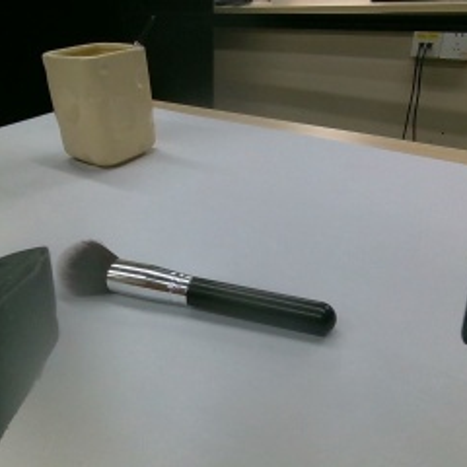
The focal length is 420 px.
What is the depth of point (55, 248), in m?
0.308
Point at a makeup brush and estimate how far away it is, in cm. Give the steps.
Location: (96, 273)
Edges: (64, 264), (332, 310)
Span in the image = sqrt((332 - 64)^2 + (310 - 264)^2) = 272 px
Physical span ≈ 15.5 cm
Distance = focal length * physical span / span in the image = 420 * 15.5 / 272 = 23.9 cm
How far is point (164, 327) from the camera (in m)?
0.231
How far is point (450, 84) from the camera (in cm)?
129.9
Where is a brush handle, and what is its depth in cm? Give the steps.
Location: (294, 314)
Edges: (187, 292), (334, 321)
Span in the image = sqrt((334 - 187)^2 + (321 - 292)^2) = 150 px
Physical span ≈ 8.0 cm
Distance = focal length * physical span / span in the image = 420 * 8.0 / 150 = 22.4 cm
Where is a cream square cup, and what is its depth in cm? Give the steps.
Location: (96, 72)
Edges: (55, 113), (151, 94)
Span in the image = sqrt((151 - 55)^2 + (113 - 94)^2) = 98 px
Physical span ≈ 9.8 cm
Distance = focal length * physical span / span in the image = 420 * 9.8 / 98 = 42.0 cm
